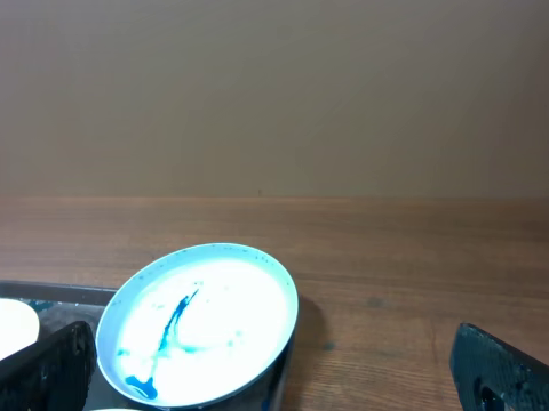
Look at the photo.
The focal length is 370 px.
### How far does the plate near (199,317) sit from the gripper fingertips? [inches]
About 10.9 inches straight-line.

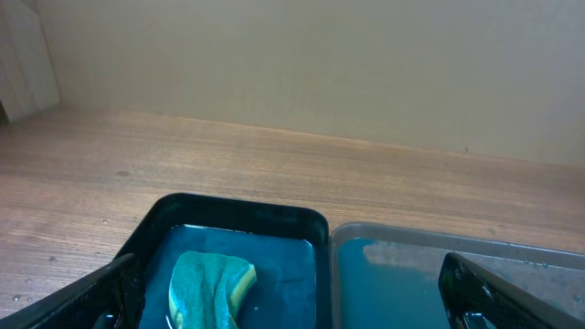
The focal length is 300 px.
### How far does the green sponge sit from the gripper fingertips? [inches]
About 7.0 inches straight-line.

